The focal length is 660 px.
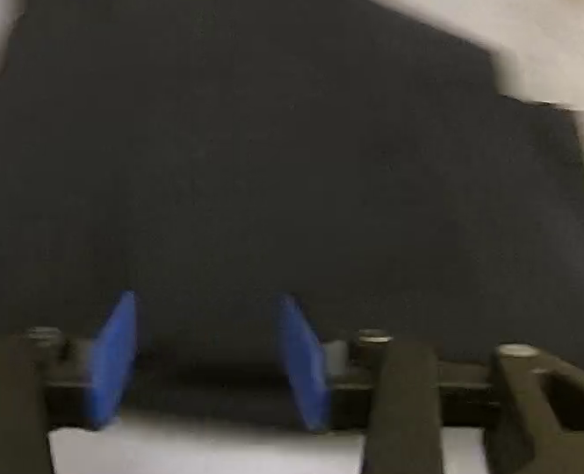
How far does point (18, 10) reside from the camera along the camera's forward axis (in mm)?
254

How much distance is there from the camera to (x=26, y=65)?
9.21 inches

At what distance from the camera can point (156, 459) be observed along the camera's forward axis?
0.608 feet

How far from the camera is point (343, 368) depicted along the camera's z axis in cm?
10.7

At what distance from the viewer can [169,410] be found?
19.0 cm

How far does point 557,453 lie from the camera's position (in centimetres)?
7.2

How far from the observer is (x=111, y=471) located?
0.572 feet
